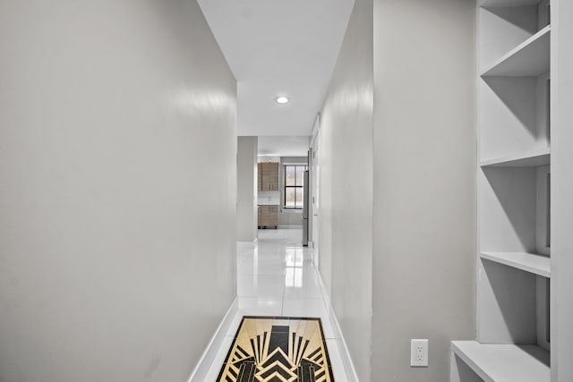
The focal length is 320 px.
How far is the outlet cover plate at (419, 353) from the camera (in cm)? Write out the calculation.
Opposite edges: (419, 338), (419, 366)
True span ≈ 13.7 cm
Apparent span = 366 - 338 = 28 px
Depth = focal length · true span / apparent span = 320 · 13.7 / 28 = 156.6 cm
